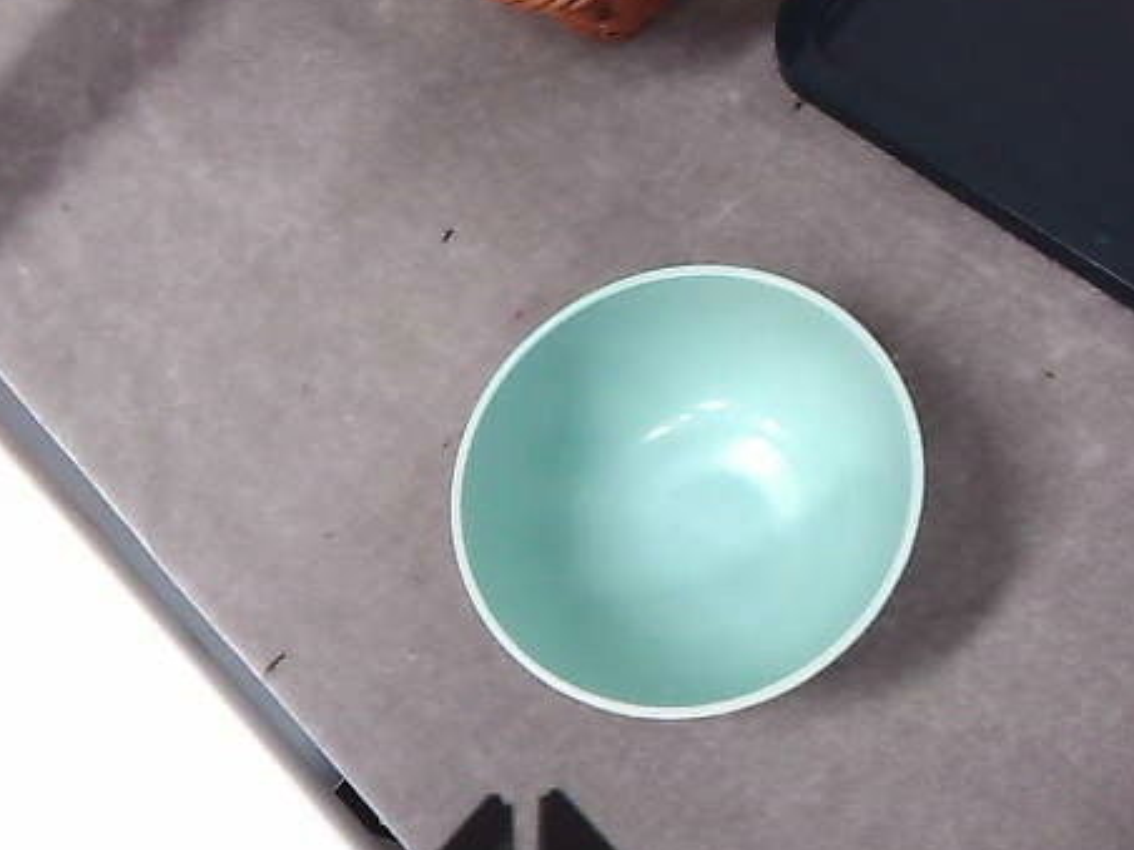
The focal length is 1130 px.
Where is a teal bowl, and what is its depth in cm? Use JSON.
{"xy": [691, 457], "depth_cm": 34.0}
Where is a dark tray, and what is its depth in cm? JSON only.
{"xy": [1110, 106], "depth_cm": 32.6}
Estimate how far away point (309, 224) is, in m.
0.413
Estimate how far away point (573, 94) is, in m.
0.391
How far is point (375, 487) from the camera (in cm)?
37.8
